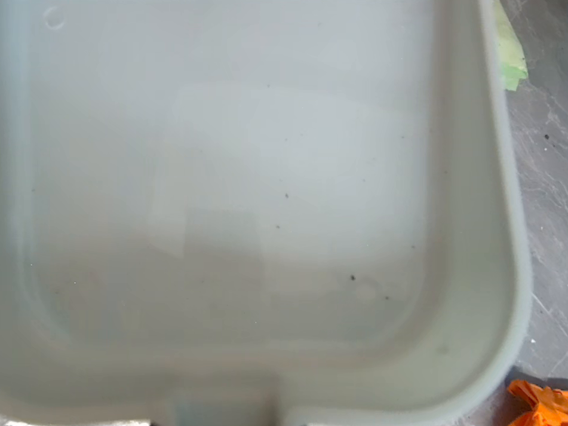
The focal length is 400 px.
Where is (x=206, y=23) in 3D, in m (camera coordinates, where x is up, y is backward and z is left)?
(0.049, -0.105, 0.022)

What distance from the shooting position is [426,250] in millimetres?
107

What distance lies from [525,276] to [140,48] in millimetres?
101

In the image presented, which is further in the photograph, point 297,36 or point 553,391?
point 553,391

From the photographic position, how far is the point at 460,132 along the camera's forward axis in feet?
0.342

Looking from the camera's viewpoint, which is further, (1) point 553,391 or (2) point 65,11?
(1) point 553,391

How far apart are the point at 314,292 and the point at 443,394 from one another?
0.109 feet

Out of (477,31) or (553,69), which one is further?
(553,69)

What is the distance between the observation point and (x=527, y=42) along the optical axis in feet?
1.015

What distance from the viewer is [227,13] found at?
0.106m

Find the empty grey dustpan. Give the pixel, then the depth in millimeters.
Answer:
(227,143), 104 millimeters

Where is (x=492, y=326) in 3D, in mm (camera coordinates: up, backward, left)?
(-21, -88, -40)

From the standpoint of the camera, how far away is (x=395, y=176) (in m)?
0.108

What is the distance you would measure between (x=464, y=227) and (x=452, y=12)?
0.052 meters

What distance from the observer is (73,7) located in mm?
99

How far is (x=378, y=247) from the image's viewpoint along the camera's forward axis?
106 millimetres

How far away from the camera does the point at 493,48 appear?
0.099 m

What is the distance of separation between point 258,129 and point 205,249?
0.106 feet
